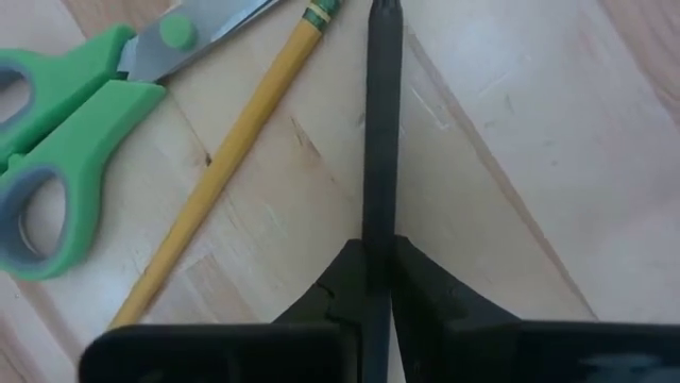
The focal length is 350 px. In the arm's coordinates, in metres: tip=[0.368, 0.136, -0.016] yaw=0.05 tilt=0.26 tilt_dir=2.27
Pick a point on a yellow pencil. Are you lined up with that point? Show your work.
Yellow pencil: pixel (230, 160)
Spot straight below the gripper: (374, 252)
Error right in the image ≈ -0.044 m
Error up in the image ≈ 0.029 m
Image right, in the arm's axes = (cos(yaw), sin(yaw)) = (cos(0.05), sin(0.05)) = (0.999, 0.050)
Image up, in the arm's axes = (-sin(yaw), cos(yaw)) = (-0.050, 0.999)
Move = error right × image right + error up × image up = -0.044 × (0.999, 0.050) + 0.029 × (-0.050, 0.999) = (-0.045, 0.027) m
New position = tip + move = (0.368, 0.136) + (-0.045, 0.027) = (0.323, 0.163) m
Length of the move = √((-0.045)² + 0.027²) = 0.052 m
Lined up (within 0.02 m)? 0.052 ≥ 0.02, so no
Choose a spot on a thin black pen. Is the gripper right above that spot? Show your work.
Thin black pen: pixel (379, 127)
Spot straight below the gripper: (374, 252)
Error right in the image ≈ 0.002 m
Error up in the image ≈ 0.039 m
Image right, in the arm's axes = (cos(yaw), sin(yaw)) = (cos(0.05), sin(0.05)) = (0.999, 0.050)
Image up, in the arm's axes = (-sin(yaw), cos(yaw)) = (-0.050, 0.999)
Move = error right × image right + error up × image up = 0.002 × (0.999, 0.050) + 0.039 × (-0.050, 0.999) = (0.000, 0.039) m
New position = tip + move = (0.368, 0.136) + (0.000, 0.039) = (0.368, 0.175) m
Length of the move = √(0.000² + 0.039²) = 0.039 m
Lined up (within 0.02 m)? 0.039 ≥ 0.02, so no
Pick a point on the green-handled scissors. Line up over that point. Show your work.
Green-handled scissors: pixel (73, 117)
Spot straight below the gripper: (374, 252)
Error right in the image ≈ -0.091 m
Error up in the image ≈ 0.042 m
Image right, in the arm's axes = (cos(yaw), sin(yaw)) = (cos(0.05), sin(0.05)) = (0.999, 0.050)
Image up, in the arm's axes = (-sin(yaw), cos(yaw)) = (-0.050, 0.999)
Move = error right × image right + error up × image up = -0.091 × (0.999, 0.050) + 0.042 × (-0.050, 0.999) = (-0.093, 0.037) m
New position = tip + move = (0.368, 0.136) + (-0.093, 0.037) = (0.275, 0.173) m
Length of the move = √((-0.093)² + 0.037²) = 0.100 m
Lined up already (within 0.02 m)? 0.100 ≥ 0.02, so no
